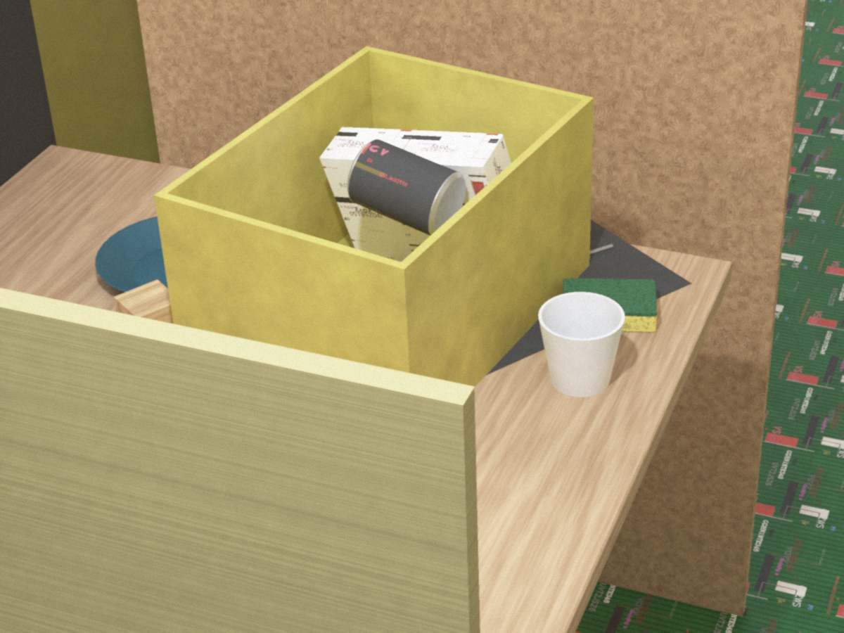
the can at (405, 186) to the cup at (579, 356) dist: 0.25 meters.
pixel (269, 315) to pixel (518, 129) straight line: 0.40 meters.
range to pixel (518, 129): 1.87 meters.
